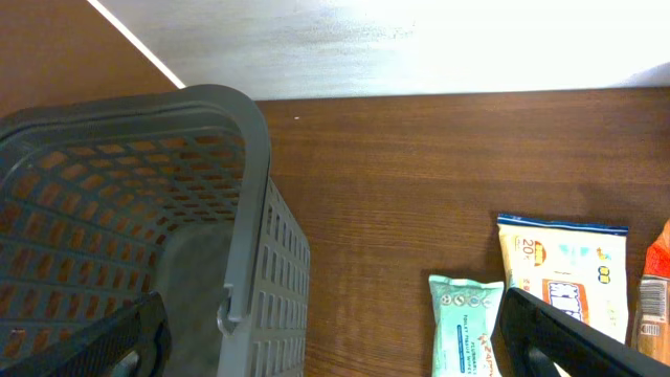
Operator: what depth is the spot at 575,266 at
Give it in cm. A rough figure will do.
Robot: 39 centimeters
Operator: The spot at 501,19 further away than the spot at 16,251? Answer yes or no.
Robot: Yes
Operator: Checking: how far is the spot at 233,341 from the spot at 210,247, in cm? A rough figure will do.
Robot: 33 centimeters
Operator: How far does the spot at 210,247 lie from the point of view of this shot, in cm? A rough figure will do.
Robot: 50 centimeters
Operator: Who's closer to the camera, the spot at 214,189 or the spot at 233,341?
Robot: The spot at 233,341
Operator: For this image, determine the depth of the spot at 463,173. Give it in cm. A rough figure will do.
Robot: 49 centimeters
